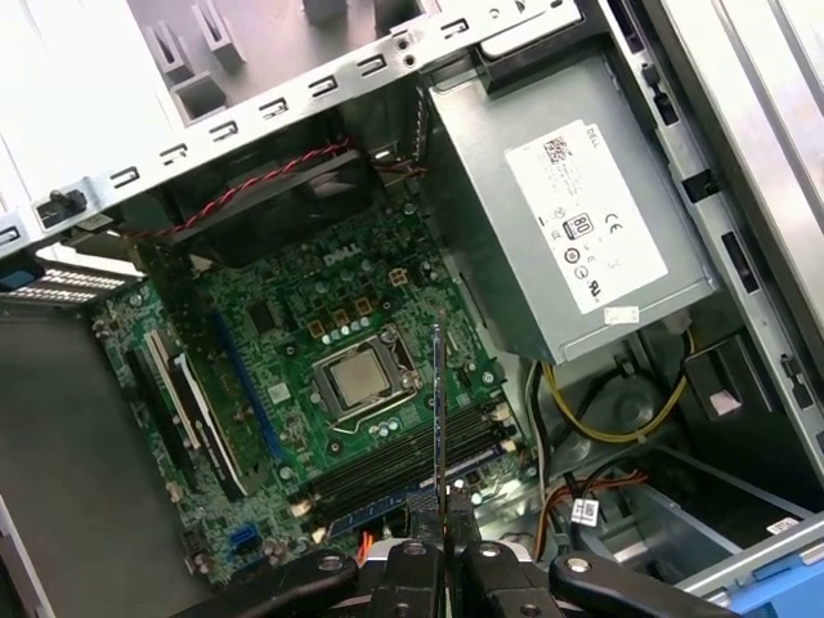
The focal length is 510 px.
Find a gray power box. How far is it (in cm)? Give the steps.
Location: (568, 228)
Endpoints: (506, 91), (618, 338)
Size in the image = sqrt((618 - 506)^2 + (338 - 91)^2) = 271 px
Physical size: about 11.8 cm
Distance = focal length * physical size / size in the image = 510 * 11.8 / 271 = 22.2 cm
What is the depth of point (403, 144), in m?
0.303
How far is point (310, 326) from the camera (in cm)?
35.5
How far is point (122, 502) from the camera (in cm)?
31.1
